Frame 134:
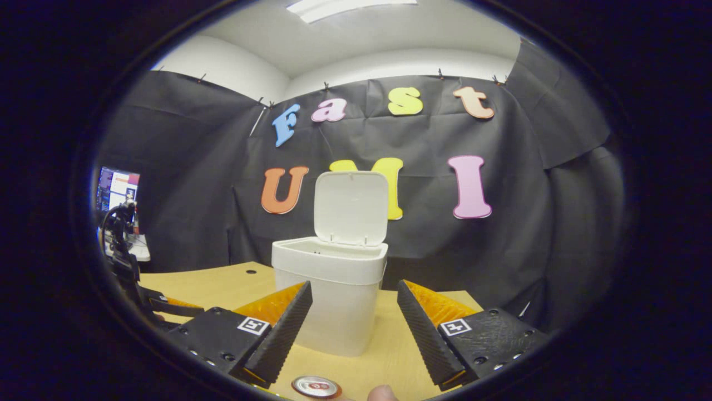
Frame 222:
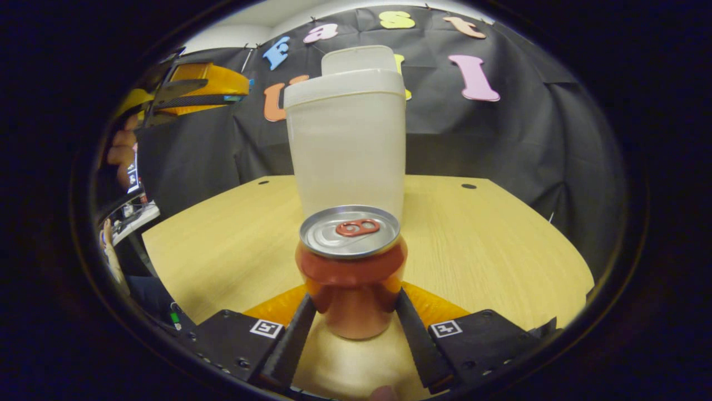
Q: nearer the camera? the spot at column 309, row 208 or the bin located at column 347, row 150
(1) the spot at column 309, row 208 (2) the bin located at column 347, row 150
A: 2
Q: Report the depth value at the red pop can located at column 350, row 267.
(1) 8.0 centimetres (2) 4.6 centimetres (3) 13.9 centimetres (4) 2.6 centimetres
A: 1
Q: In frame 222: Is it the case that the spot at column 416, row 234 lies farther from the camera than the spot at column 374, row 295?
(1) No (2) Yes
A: 2
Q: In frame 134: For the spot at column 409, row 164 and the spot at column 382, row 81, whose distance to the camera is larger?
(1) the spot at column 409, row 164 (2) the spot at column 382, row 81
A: 2
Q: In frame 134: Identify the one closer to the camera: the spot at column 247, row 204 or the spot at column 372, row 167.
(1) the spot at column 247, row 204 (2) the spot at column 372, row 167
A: 2
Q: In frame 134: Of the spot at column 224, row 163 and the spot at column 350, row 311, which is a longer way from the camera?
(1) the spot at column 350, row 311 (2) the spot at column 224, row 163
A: 2
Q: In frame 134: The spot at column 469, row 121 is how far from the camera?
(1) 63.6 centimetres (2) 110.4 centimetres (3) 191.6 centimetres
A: 1
